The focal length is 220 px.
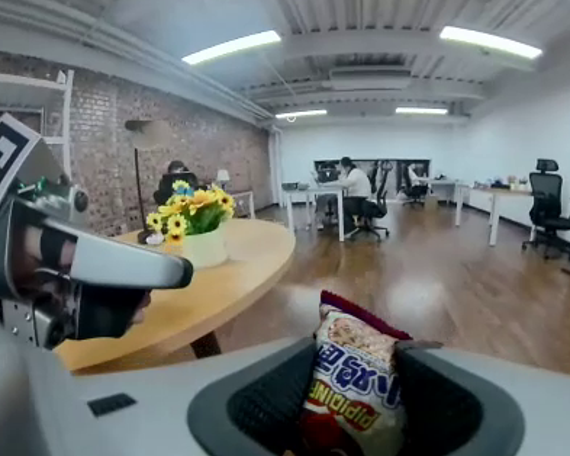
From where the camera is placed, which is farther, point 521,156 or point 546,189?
point 521,156

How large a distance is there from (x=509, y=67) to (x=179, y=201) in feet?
17.28

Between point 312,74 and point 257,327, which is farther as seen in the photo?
point 312,74

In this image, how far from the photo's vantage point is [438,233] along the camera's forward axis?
109.51 inches

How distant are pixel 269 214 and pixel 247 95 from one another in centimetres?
289.2

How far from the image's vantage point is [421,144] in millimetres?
4751

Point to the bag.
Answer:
(354,379)

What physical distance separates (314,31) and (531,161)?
400.6 centimetres

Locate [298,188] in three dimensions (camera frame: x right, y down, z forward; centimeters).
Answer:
(16.4, -53.9, 298.3)

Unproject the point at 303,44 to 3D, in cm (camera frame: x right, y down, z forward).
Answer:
(10.1, -260.4, 266.0)

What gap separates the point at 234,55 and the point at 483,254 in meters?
4.59

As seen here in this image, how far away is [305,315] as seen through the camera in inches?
56.65

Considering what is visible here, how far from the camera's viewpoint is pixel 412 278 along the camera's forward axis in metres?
1.65

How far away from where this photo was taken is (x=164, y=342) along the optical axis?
27.0 cm

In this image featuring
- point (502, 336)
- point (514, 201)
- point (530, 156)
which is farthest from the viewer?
point (514, 201)

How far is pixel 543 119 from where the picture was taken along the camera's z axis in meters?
1.63

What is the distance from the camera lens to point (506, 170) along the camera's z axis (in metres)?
2.71

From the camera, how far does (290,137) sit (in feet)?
19.10
